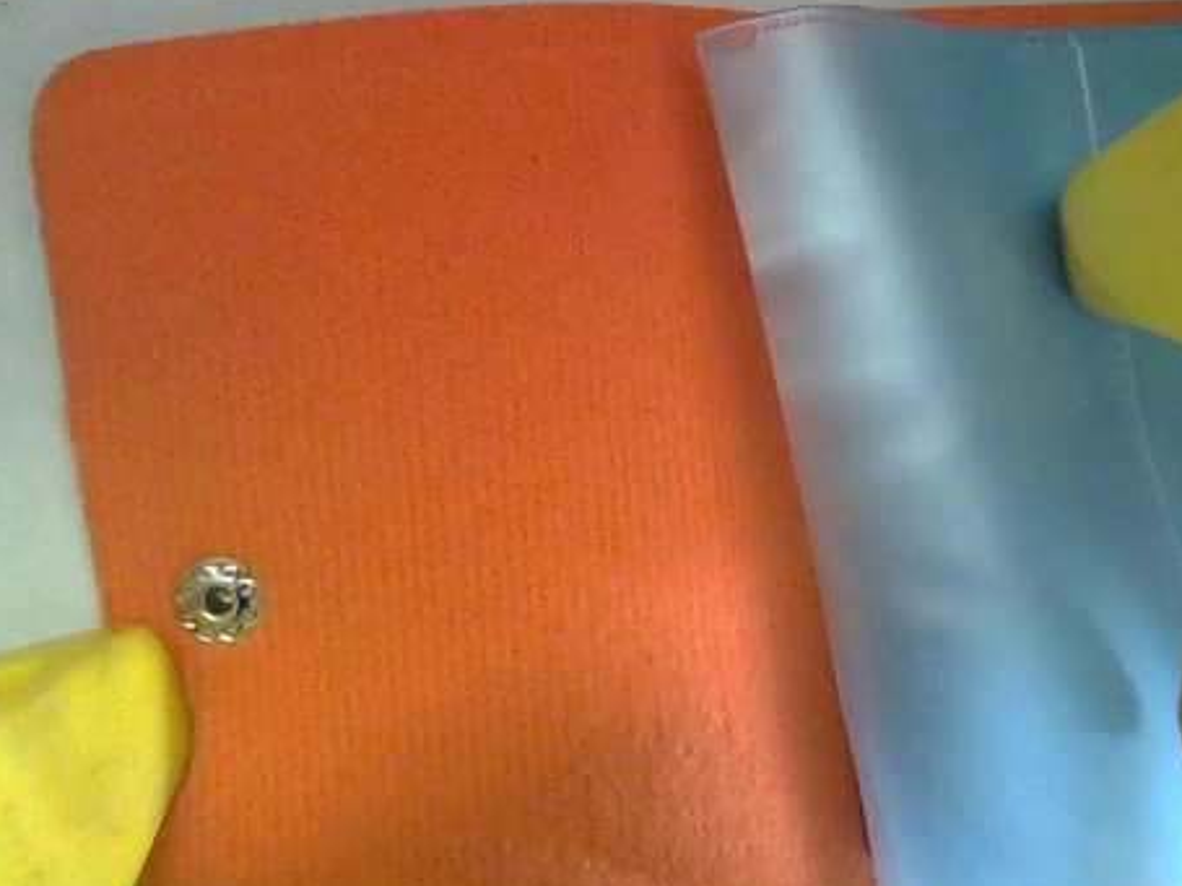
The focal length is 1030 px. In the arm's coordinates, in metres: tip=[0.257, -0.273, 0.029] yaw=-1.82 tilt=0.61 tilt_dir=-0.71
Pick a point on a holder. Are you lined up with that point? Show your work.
Holder: pixel (445, 453)
Where the gripper would land if lowered straight down: (637, 645)
Error right in the picture ≈ -0.019 m
Error up in the picture ≈ 0.020 m
Picture right, in the arm's axes = (cos(yaw), sin(yaw)) = (cos(-1.82), sin(-1.82)) = (-0.247, -0.969)
Picture up, in the arm's axes = (-sin(yaw), cos(yaw)) = (0.969, -0.247)
Move = error right × picture right + error up × picture up = -0.019 × (-0.247, -0.969) + 0.020 × (0.969, -0.247) = (0.024, 0.013) m
New position = tip + move = (0.257, -0.273) + (0.024, 0.013) = (0.281, -0.260) m
Distance to move = √(0.024² + 0.013²) = 0.027 m
Lined up (within 0.02 m)? 0.027 ≥ 0.02, so no
